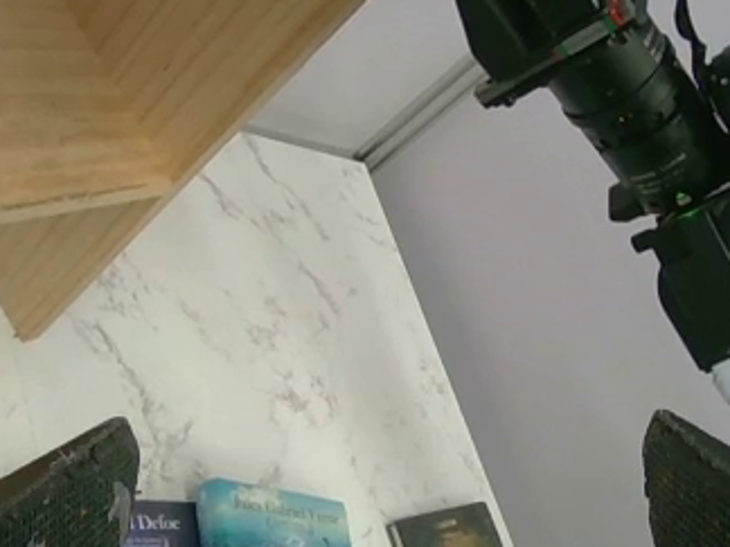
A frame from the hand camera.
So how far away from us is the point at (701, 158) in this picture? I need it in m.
0.427 metres.
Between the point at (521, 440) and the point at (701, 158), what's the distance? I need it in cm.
I'd say 62.7 centimetres.
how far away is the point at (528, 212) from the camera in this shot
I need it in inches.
It's about 40.3 inches away.
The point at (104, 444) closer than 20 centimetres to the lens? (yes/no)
Yes
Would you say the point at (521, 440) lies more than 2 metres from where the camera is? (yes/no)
No
